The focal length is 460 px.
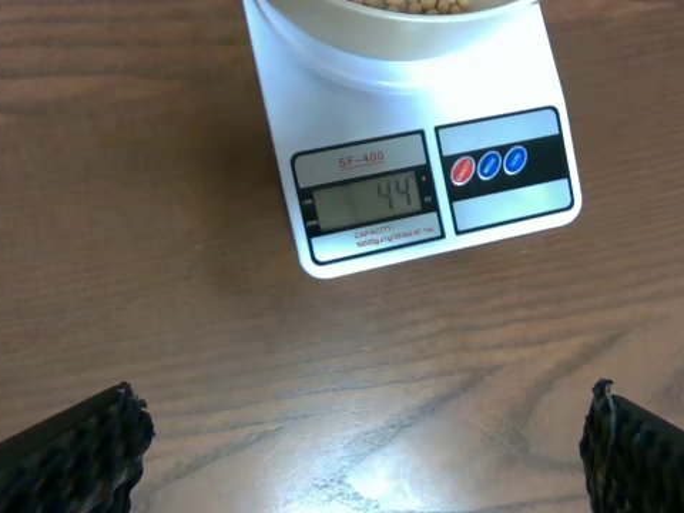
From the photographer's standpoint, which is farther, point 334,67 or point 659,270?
point 659,270

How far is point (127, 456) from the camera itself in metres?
0.095

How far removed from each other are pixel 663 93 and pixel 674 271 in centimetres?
10.6

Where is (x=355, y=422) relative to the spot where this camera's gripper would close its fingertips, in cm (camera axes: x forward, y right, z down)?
(13.9, 0.2, 5.0)

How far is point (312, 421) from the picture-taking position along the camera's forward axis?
233mm

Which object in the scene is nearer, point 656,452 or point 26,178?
point 656,452

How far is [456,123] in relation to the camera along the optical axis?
229 mm

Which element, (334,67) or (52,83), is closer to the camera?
(334,67)

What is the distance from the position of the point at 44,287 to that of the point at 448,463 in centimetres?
21.9

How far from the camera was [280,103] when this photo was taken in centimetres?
22.2

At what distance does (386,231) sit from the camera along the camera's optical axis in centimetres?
22.7

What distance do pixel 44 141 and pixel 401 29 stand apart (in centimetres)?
18.8

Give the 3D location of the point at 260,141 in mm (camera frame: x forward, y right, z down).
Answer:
(244, -42, -60)

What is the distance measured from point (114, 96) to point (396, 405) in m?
0.214

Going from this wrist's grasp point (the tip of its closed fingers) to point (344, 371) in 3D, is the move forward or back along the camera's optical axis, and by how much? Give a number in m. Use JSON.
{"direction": "forward", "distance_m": 0.141}

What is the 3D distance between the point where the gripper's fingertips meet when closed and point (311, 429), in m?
0.149

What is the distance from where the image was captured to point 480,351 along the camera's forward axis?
0.790ft

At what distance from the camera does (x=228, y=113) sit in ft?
0.803

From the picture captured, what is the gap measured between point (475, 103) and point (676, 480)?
0.648 ft

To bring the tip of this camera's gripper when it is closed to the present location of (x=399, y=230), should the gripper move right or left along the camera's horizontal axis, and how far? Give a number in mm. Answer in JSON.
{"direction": "right", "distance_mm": 24}

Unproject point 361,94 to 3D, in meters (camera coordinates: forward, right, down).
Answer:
(0.225, 0.010, -0.079)

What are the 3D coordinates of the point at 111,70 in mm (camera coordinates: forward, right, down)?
(243, -118, -95)

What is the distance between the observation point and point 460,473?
0.770 feet

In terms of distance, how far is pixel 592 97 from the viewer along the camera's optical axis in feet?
0.845

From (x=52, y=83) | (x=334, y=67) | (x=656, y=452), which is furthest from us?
(x=52, y=83)

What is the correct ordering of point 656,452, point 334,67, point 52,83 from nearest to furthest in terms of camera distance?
point 656,452 → point 334,67 → point 52,83

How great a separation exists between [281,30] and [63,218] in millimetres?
141
